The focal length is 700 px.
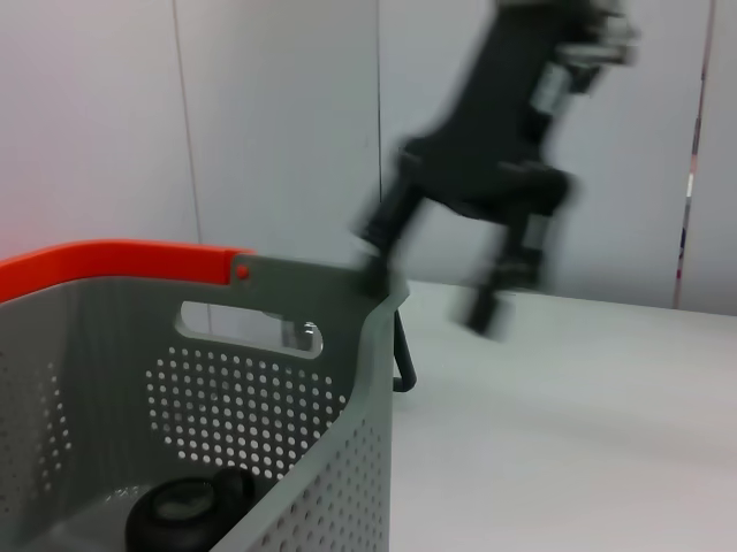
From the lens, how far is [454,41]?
35.43 inches

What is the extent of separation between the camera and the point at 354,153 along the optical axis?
2.999 ft

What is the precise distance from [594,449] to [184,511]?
0.327 metres

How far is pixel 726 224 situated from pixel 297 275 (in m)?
0.652

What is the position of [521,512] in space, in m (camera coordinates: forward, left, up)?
(0.496, -0.112, -0.163)

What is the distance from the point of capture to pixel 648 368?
0.706m

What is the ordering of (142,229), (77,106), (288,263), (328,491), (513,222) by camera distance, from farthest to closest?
(142,229) → (77,106) → (288,263) → (513,222) → (328,491)

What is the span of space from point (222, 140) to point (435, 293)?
38.9 cm

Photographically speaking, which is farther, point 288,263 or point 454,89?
point 454,89

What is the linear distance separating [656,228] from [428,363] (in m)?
0.375

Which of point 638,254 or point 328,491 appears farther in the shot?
point 638,254

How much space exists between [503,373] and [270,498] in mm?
478

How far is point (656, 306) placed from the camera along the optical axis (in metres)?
0.919

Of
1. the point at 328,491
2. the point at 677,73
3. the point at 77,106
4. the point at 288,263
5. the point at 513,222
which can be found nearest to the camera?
the point at 328,491

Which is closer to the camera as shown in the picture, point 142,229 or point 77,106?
point 77,106

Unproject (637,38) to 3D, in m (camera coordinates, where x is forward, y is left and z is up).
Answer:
(0.828, -0.323, 0.284)

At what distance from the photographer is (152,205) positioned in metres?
0.577

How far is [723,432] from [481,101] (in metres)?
0.396

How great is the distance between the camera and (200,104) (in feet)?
2.036

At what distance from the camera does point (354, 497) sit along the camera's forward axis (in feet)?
1.108

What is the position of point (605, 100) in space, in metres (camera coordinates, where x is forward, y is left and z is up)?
(0.864, -0.298, 0.221)

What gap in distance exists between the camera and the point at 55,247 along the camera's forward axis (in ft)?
1.508

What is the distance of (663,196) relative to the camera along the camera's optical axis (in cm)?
87.6
